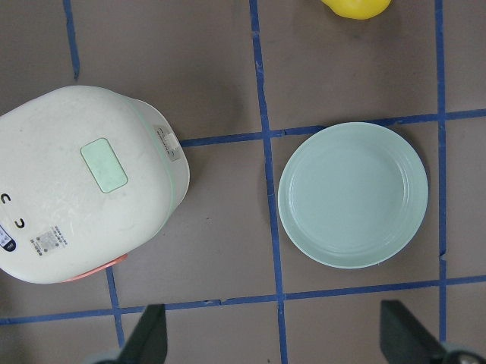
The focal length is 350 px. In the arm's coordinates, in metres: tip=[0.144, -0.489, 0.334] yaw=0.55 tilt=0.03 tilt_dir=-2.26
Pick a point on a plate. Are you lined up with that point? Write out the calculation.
Plate: at (353, 189)
Where the gripper would land: (260, 198)
Gap right in the image ≈ 0.130 m
Gap up in the image ≈ 0.013 m
Image right, in the arm's axes = (cos(yaw), sin(yaw)) = (cos(0.55), sin(0.55)) = (0.853, 0.523)
Image up, in the arm's axes = (-sin(yaw), cos(yaw)) = (-0.523, 0.853)
Move = gap right * image right + gap up * image up = 0.130 * (0.853, 0.523) + 0.013 * (-0.523, 0.853) = (0.104, 0.079) m
Target = tip + move = (0.144, -0.489) + (0.104, 0.079) = (0.248, -0.410) m
Length of the move = sqrt(0.104^2 + 0.079^2) = 0.131 m
Lined up (within 0.02 m)? 0.131 >= 0.02, so no
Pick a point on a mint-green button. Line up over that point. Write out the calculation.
Mint-green button: at (105, 167)
Where the gripper would land: (260, 198)
Gap right in the image ≈ -0.137 m
Gap up in the image ≈ 0.058 m
Image right, in the arm's axes = (cos(yaw), sin(yaw)) = (cos(0.55), sin(0.55)) = (0.853, 0.523)
Image up, in the arm's axes = (-sin(yaw), cos(yaw)) = (-0.523, 0.853)
Move = gap right * image right + gap up * image up = -0.137 * (0.853, 0.523) + 0.058 * (-0.523, 0.853) = (-0.147, -0.022) m
Target = tip + move = (0.144, -0.489) + (-0.147, -0.022) = (-0.003, -0.511) m
Length of the move = sqrt((-0.147)^2 + (-0.022)^2) = 0.149 m
Already lined up (within 0.02 m)? 0.149 >= 0.02, so no
